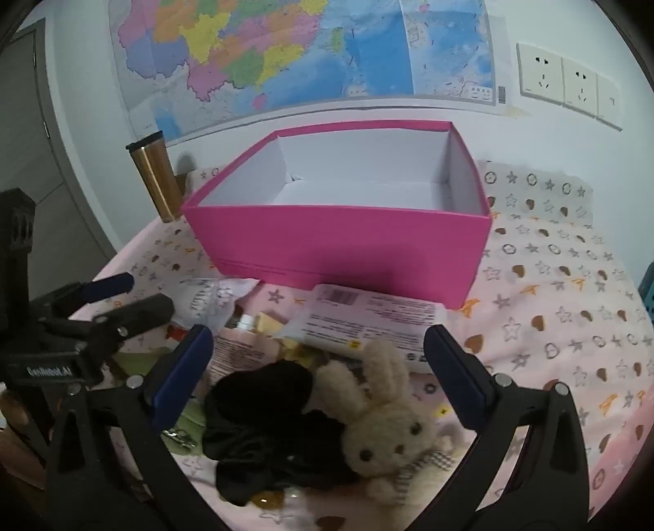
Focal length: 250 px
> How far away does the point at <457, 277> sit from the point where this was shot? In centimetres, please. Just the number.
18.1
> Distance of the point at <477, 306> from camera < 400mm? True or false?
True
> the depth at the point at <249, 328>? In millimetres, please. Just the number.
206
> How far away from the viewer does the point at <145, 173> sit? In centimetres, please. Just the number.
40.9
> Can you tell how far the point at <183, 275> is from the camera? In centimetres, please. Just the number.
28.7
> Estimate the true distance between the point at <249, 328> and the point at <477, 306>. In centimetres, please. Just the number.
21.8
